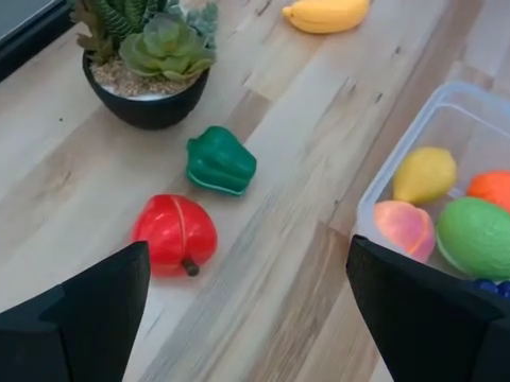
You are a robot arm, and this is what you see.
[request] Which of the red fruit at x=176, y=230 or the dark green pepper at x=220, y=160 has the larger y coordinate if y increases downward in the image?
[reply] the red fruit
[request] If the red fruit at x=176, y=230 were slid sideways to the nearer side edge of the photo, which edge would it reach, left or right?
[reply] left
